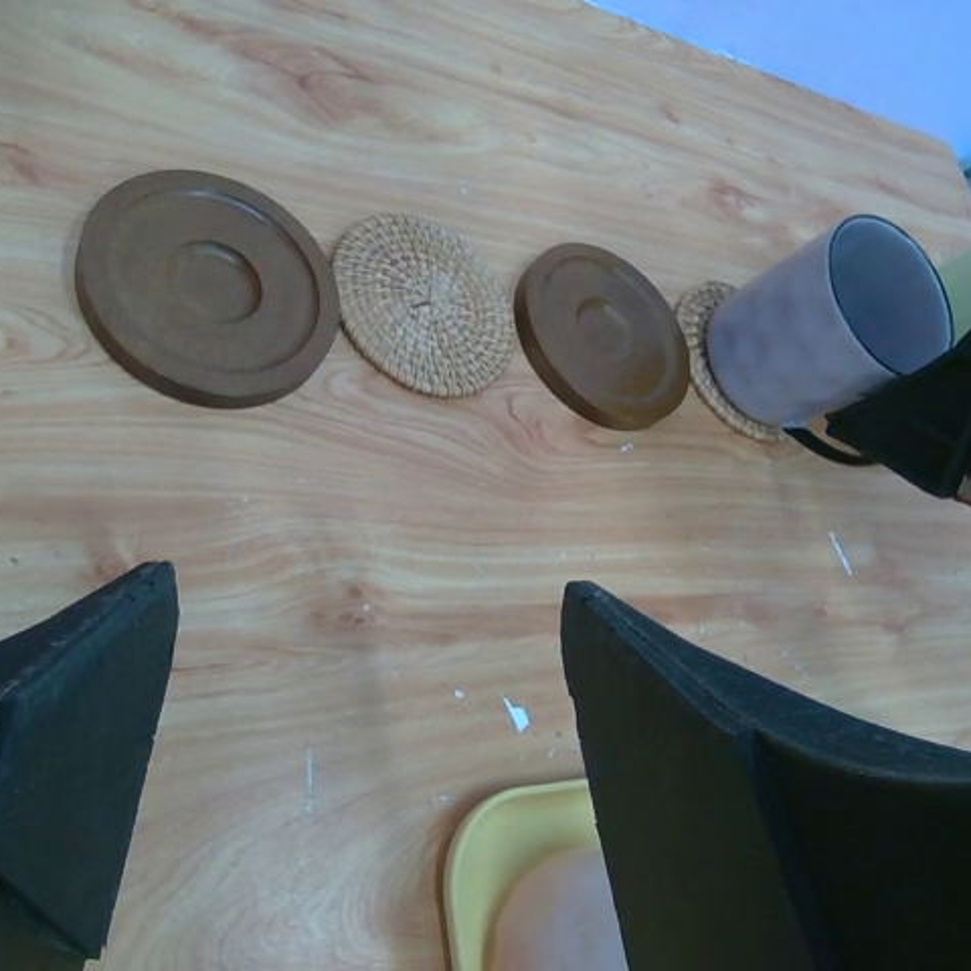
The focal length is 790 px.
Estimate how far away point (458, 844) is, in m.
0.280
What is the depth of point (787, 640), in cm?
40.7
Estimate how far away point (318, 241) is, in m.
0.371
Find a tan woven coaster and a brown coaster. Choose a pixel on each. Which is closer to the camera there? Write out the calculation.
Tan woven coaster: pixel (423, 308), depth ≈ 37.6 cm
Brown coaster: pixel (207, 292), depth ≈ 32.7 cm
Compare the depths: 32.7 < 37.6
Closer: brown coaster
